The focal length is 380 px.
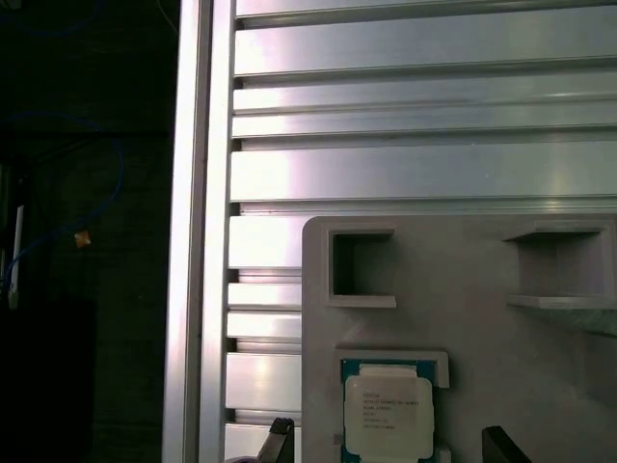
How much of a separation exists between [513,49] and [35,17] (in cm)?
149.9

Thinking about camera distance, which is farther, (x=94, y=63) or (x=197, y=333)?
(x=94, y=63)

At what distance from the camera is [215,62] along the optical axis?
0.231 m

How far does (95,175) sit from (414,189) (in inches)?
46.59

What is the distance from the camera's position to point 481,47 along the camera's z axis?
0.216m

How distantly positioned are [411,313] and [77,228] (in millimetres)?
1200

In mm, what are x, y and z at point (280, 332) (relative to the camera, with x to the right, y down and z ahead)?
(-16, 54, 216)

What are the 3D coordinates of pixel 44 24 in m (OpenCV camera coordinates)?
(-0.828, -0.667, 1.185)

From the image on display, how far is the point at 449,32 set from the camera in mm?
218

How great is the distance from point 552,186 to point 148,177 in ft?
3.684

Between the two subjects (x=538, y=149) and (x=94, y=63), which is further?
(x=94, y=63)

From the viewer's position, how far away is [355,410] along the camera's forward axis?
0.636 ft

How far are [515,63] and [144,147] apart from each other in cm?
112.5

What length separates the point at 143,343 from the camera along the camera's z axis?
112.4 cm

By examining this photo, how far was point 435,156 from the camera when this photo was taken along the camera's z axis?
8.39 inches

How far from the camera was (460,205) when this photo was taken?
0.214 meters

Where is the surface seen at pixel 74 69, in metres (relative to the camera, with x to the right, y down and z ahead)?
(-0.727, -0.519, 1.172)

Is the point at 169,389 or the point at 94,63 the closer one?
the point at 169,389

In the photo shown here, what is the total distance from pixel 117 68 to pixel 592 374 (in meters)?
1.354

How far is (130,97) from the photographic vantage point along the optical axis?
3.818ft

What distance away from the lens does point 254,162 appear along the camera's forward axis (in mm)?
222
